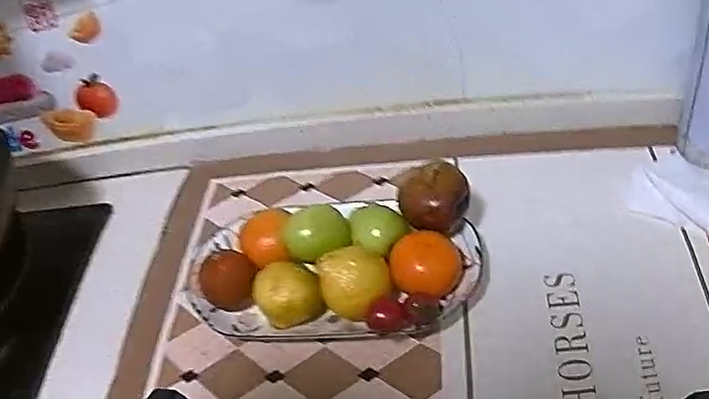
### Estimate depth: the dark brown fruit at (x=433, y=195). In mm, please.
around 514mm

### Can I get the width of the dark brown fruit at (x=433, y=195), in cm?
around 6.1cm

